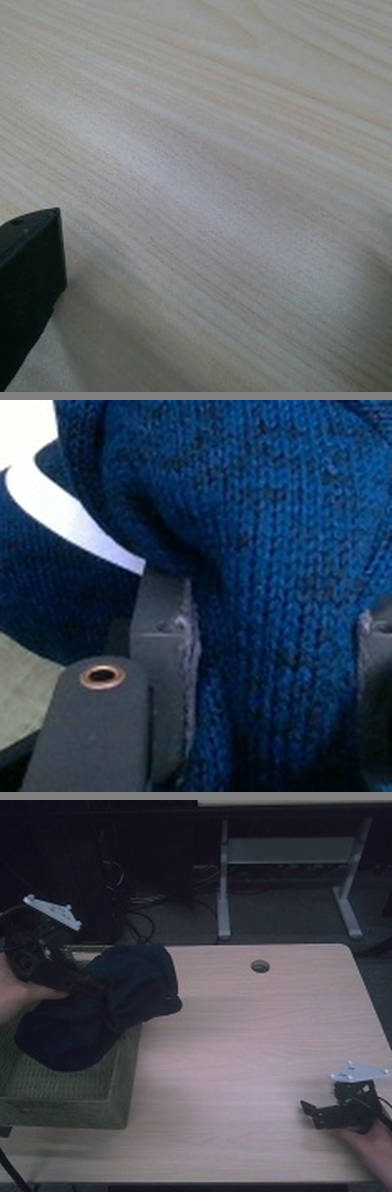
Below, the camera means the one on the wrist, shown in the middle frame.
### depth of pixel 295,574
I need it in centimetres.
I'd estimate 7.7 cm.

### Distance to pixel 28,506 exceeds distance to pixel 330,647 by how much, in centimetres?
Pixel 28,506 is farther by 3.9 cm.

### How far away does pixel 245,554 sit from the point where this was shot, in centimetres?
The depth is 7.8 cm.

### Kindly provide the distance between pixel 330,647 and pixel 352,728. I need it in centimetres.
roughly 1.2 cm

